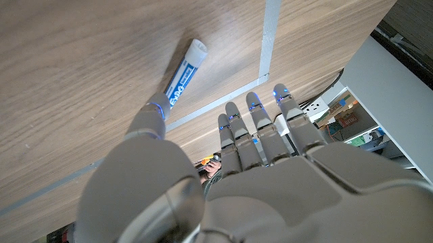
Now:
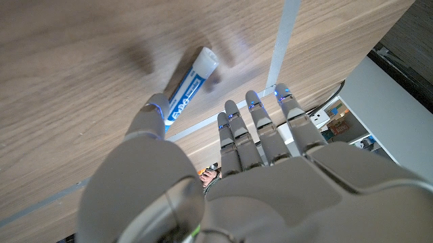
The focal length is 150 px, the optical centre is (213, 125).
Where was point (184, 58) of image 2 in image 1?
[177, 49]
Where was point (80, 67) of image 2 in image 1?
[90, 58]
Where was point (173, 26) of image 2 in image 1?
[165, 21]
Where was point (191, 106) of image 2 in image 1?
[187, 94]
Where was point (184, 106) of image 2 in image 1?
[179, 93]
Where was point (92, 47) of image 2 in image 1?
[99, 42]
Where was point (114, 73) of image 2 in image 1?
[117, 64]
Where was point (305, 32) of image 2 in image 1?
[291, 22]
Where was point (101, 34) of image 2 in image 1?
[106, 30]
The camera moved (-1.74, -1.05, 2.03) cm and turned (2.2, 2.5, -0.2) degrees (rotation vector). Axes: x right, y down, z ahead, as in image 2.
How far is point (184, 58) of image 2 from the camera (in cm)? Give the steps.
Match in image 1: (177, 49)
Lens distortion: small, but non-square pixels can throw off triangulation
Depth ≈ 13.8 cm
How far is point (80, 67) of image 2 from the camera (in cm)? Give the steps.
Match in image 1: (90, 58)
Lens distortion: small, but non-square pixels can throw off triangulation
Depth ≈ 10.9 cm
